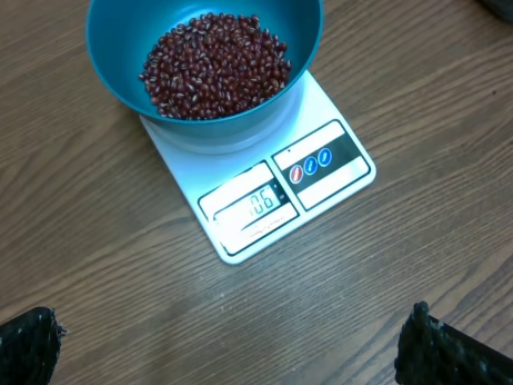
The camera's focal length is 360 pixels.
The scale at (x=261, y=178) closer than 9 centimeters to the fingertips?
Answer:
no
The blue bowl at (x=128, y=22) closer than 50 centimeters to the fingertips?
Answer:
yes
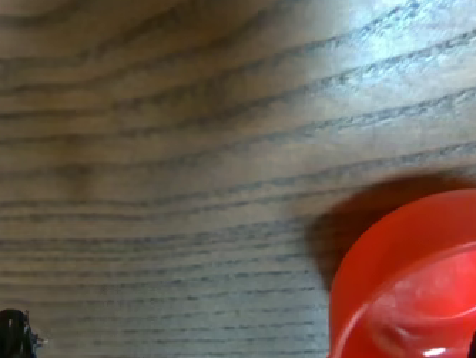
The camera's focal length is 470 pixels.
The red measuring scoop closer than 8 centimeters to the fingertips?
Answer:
yes
